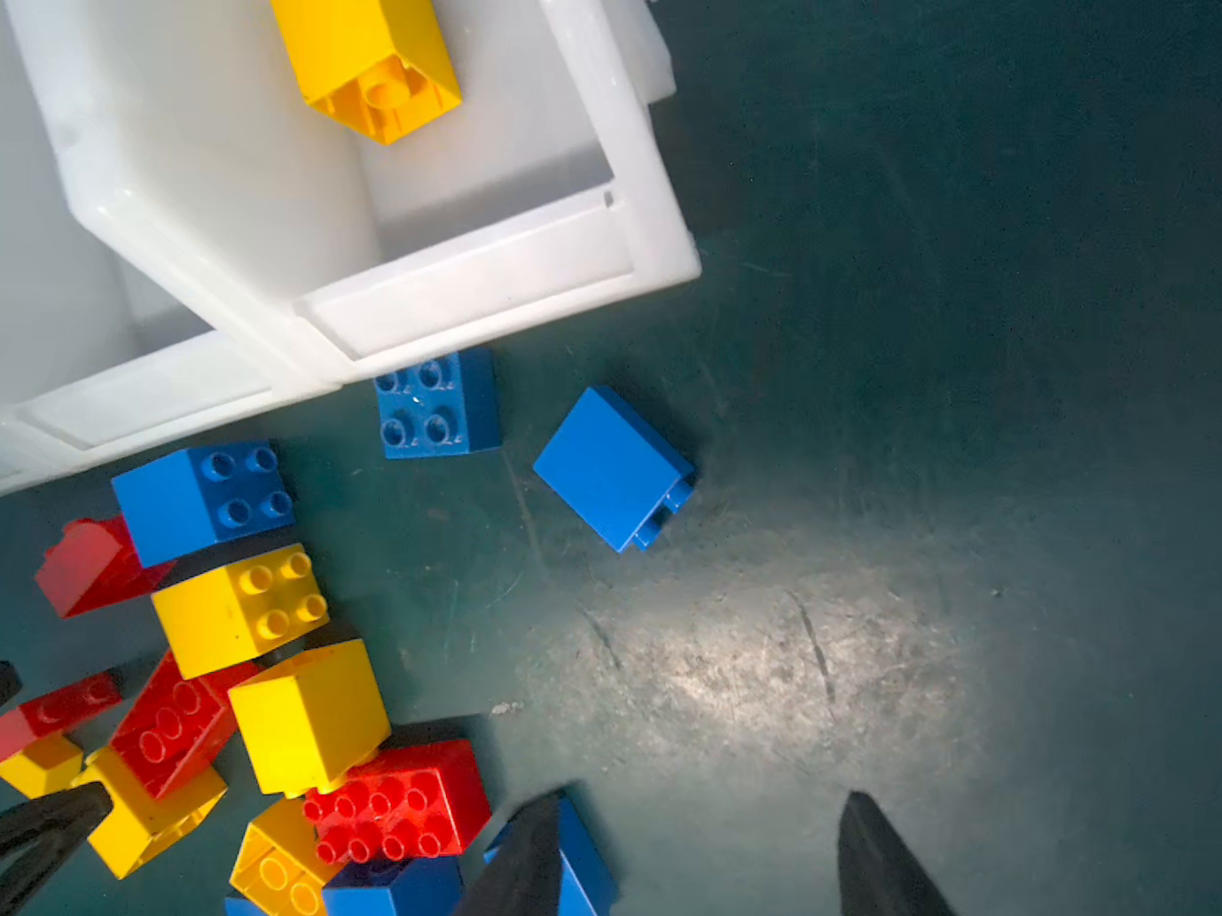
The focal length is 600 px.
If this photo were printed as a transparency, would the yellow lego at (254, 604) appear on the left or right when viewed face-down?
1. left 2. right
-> 2
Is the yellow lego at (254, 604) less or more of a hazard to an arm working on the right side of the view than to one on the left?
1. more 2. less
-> 2
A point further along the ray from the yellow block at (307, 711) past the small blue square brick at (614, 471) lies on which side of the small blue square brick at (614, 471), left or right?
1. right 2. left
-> 1
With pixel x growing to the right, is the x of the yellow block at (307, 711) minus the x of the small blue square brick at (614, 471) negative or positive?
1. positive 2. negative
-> 2
